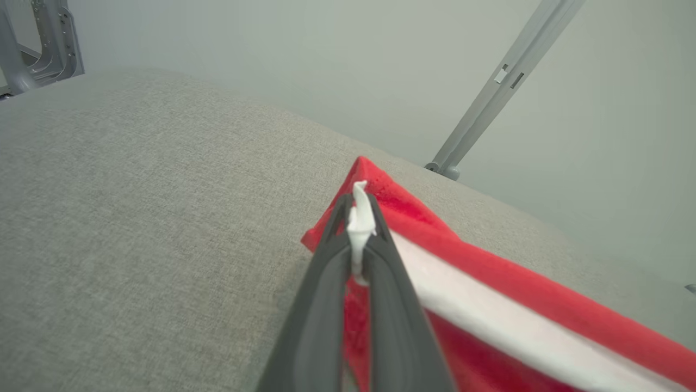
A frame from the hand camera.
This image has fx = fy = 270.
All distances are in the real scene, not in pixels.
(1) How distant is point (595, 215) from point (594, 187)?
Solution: Around 105 mm.
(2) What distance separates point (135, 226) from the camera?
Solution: Around 156 mm.
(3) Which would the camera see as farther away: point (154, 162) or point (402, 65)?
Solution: Point (402, 65).
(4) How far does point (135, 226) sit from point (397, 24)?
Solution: Around 512 mm.
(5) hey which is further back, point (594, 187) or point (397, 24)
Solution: Point (594, 187).
